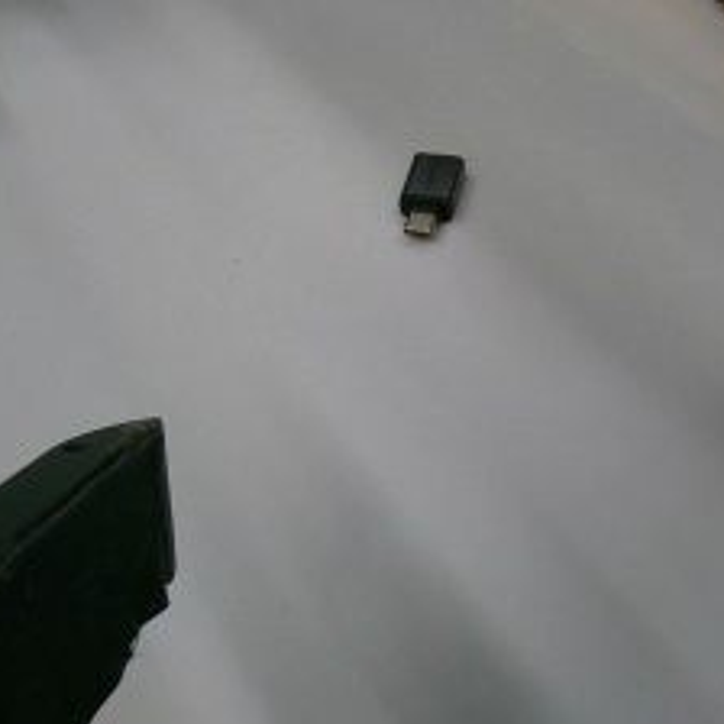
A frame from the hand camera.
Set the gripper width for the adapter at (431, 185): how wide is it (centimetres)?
Around 1.5 cm, I'd say.
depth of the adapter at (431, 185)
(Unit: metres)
0.189 m, roughly.
